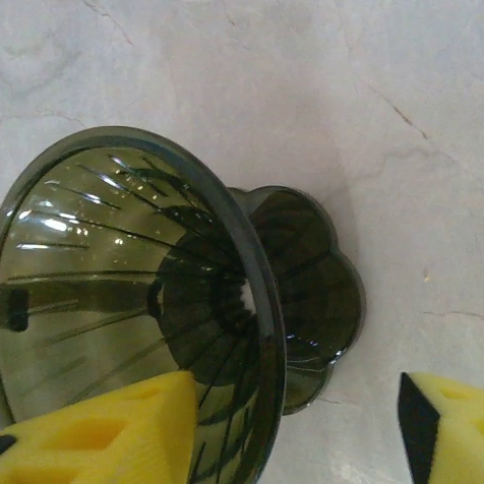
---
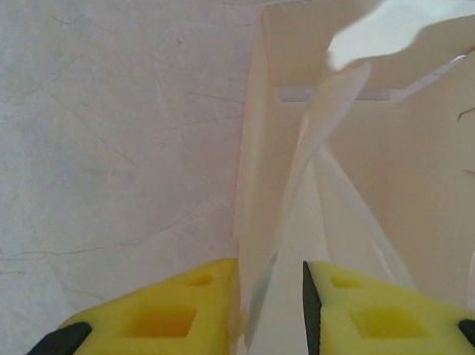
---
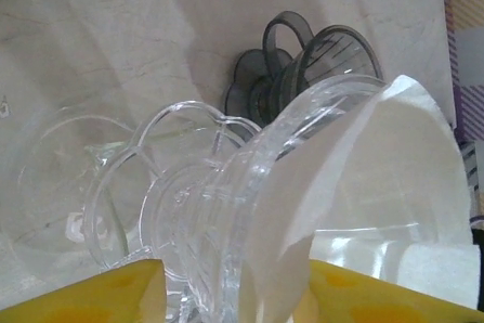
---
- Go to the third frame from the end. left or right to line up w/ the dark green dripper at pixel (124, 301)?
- left
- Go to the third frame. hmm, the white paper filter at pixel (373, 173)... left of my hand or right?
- right
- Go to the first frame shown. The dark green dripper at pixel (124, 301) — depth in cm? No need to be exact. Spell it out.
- fifteen centimetres
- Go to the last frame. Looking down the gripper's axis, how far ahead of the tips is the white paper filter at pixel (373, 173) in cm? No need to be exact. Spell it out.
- six centimetres
